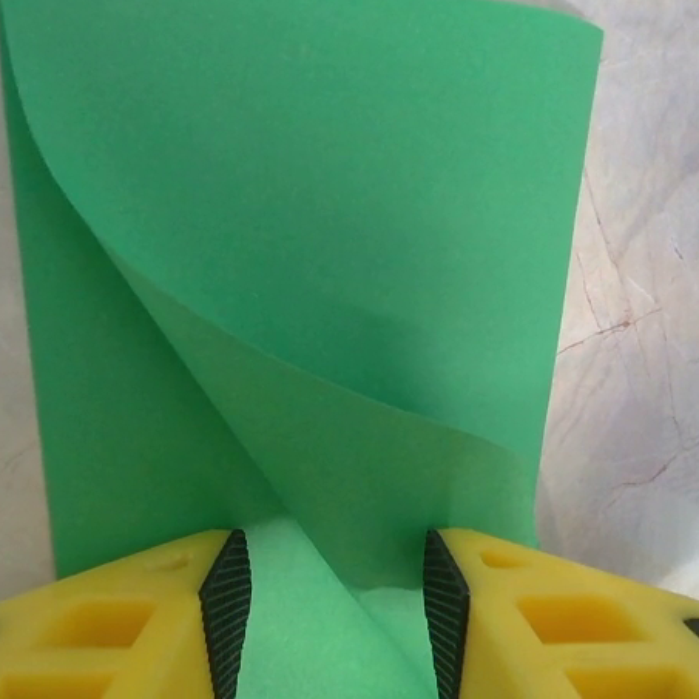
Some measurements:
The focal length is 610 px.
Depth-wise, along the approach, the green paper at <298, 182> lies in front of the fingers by 1.6 cm.
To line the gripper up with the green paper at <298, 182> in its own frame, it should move 0.5 cm left and 5.4 cm up.
